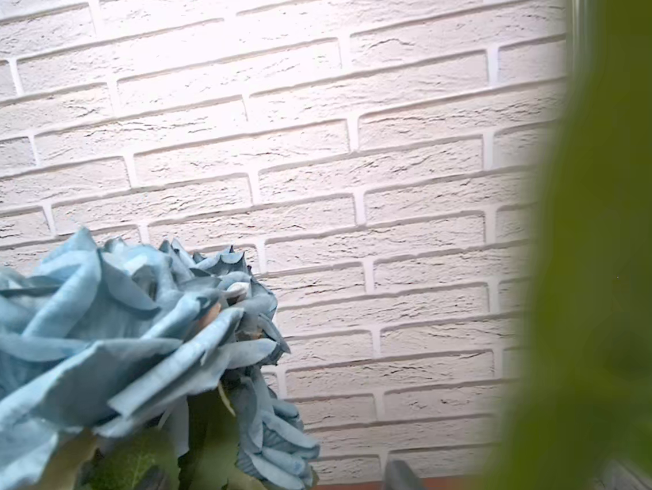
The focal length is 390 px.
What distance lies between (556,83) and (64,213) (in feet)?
2.239

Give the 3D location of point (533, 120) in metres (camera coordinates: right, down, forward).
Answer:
(0.260, -0.148, 0.543)

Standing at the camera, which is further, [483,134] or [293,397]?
[293,397]

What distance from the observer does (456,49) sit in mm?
523

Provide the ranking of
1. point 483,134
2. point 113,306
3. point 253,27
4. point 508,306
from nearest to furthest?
point 113,306
point 253,27
point 483,134
point 508,306

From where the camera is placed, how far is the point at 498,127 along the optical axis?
54.2 centimetres

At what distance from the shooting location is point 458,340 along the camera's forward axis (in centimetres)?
58.5

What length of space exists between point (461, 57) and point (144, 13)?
409 mm

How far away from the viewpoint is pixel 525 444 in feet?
0.332

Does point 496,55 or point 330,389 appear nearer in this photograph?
point 496,55

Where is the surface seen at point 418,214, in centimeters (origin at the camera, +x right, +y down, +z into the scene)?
(12.1, -3.9, 55.5)

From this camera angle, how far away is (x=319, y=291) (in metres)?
0.565

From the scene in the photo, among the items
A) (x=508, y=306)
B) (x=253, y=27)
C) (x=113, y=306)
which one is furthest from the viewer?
(x=508, y=306)

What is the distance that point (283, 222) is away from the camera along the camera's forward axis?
1.791 ft

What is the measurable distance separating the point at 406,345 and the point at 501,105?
32.4 cm

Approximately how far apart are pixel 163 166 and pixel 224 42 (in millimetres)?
173

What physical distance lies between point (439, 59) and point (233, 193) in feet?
1.024

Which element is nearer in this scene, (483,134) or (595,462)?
(595,462)

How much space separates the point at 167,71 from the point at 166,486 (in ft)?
1.732

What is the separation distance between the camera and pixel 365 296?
0.570 m

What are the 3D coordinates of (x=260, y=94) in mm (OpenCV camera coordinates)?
(-91, -186, 515)

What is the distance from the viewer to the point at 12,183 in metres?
0.514

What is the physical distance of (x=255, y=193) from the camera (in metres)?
0.537
